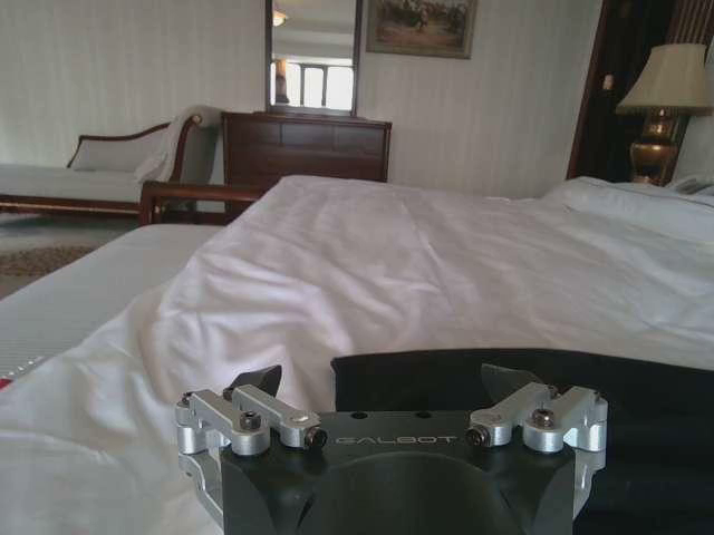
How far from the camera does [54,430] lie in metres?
0.27

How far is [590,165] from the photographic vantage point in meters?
3.49

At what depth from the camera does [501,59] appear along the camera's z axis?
11.108ft

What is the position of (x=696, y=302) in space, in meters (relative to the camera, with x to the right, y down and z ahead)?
(0.499, 0.043, 0.645)

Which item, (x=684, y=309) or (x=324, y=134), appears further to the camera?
(x=324, y=134)

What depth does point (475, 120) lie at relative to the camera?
351.5cm

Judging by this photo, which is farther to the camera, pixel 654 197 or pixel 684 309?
pixel 654 197

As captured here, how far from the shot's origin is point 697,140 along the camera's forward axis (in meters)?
2.35

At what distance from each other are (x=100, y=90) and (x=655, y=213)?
367.9 centimetres

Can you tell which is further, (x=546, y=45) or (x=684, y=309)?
(x=546, y=45)

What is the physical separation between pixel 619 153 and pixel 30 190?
414.4 centimetres

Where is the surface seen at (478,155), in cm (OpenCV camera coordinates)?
(97.6, -96.9, 359.7)

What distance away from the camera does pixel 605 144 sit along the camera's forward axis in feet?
11.25

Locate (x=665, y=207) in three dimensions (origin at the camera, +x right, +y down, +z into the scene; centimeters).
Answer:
(81.8, -17.6, 116.5)

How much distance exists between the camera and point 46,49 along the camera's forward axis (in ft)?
10.50

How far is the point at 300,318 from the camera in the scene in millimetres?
477

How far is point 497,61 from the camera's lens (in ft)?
11.11

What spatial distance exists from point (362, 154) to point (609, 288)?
8.536 feet

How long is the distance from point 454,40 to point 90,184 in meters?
2.78

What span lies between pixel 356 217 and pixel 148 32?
313.7cm

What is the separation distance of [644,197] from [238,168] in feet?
8.27

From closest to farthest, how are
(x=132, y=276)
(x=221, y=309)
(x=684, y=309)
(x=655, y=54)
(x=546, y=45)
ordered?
(x=221, y=309)
(x=684, y=309)
(x=132, y=276)
(x=655, y=54)
(x=546, y=45)

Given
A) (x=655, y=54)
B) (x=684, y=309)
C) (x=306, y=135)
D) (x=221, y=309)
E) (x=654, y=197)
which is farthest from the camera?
(x=306, y=135)
